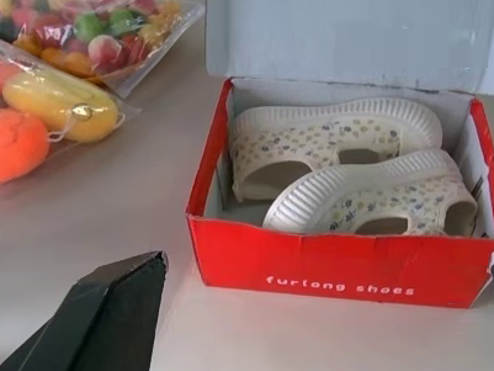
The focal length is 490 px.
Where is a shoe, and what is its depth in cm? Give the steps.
Position in the image: (279, 143)
Edges: (232, 156), (442, 139)
Apparent size = sqrt((442 - 232)^2 + (156 - 139)^2) = 211 px
Real size ≈ 15.5 cm
Depth = focal length * real size / apparent size = 490 * 15.5 / 211 = 36.0 cm
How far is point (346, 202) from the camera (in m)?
0.310
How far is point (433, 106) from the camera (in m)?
0.366
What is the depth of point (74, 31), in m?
0.439
